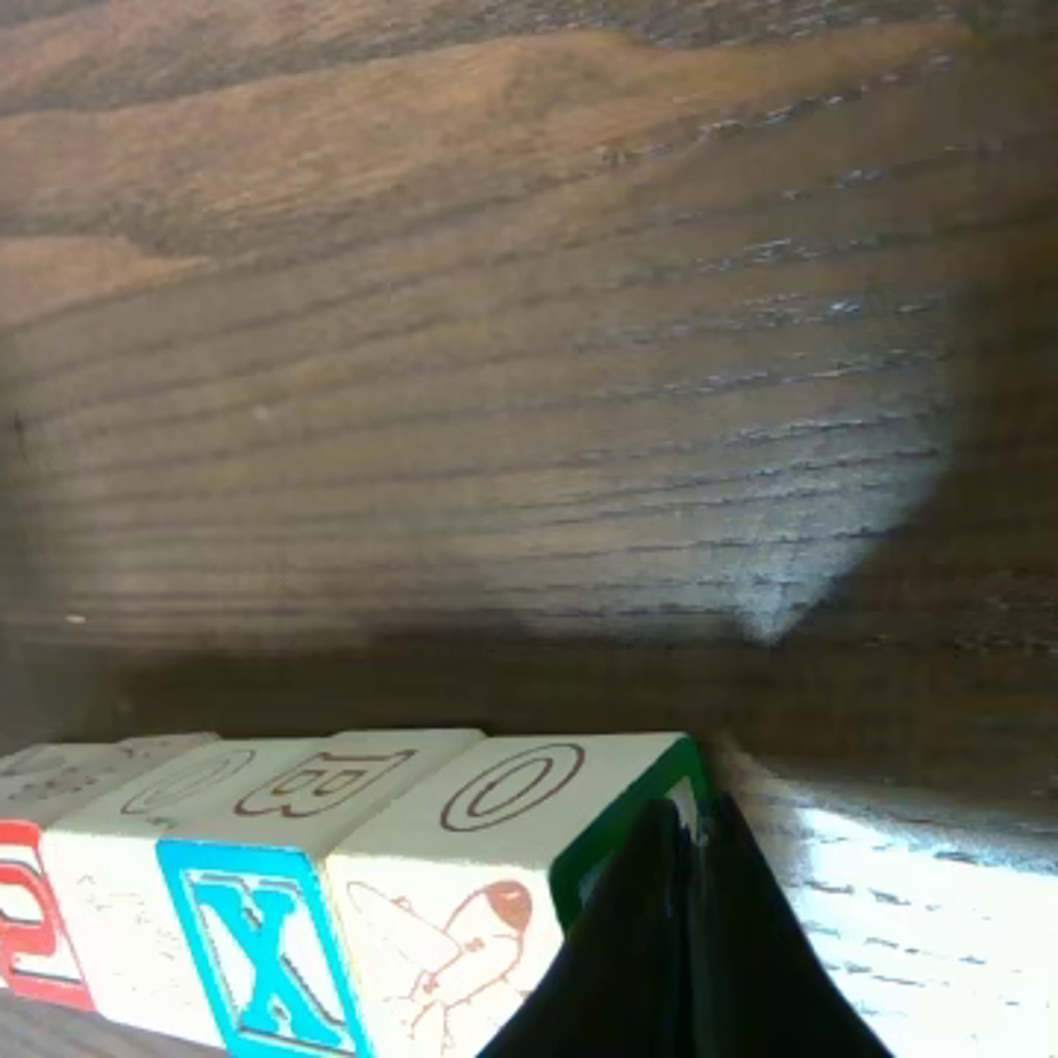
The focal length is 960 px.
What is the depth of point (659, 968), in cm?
6.4
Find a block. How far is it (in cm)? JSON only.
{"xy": [459, 877], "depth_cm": 8.9}
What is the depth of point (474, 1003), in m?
0.09
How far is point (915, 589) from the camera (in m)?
0.09
